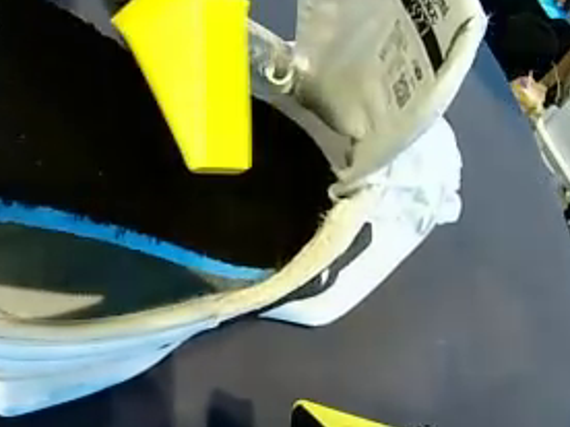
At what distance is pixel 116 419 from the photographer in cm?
16.2

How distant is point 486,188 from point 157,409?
296 millimetres

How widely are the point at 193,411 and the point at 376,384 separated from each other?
101 mm

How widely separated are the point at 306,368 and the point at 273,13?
26.3cm

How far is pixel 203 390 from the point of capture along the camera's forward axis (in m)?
0.183

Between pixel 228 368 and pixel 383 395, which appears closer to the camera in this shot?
pixel 228 368

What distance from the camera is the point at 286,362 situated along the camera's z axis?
0.674ft

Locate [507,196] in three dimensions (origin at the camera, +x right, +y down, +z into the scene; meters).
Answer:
(0.197, -0.017, 0.345)

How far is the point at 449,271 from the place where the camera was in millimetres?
277

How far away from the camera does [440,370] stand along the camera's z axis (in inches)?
9.56

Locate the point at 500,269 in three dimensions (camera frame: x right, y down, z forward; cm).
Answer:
(16.9, 3.7, 30.3)

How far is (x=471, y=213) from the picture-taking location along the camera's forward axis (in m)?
0.313

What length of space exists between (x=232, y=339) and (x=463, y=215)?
0.200 m

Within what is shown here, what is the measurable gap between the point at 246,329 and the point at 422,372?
112 millimetres

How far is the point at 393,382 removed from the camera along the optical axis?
226 mm

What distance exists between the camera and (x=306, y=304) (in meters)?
0.197

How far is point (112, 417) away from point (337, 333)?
12.0 centimetres

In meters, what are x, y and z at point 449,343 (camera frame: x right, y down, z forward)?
(0.108, 0.076, 0.254)

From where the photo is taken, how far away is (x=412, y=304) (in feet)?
0.829
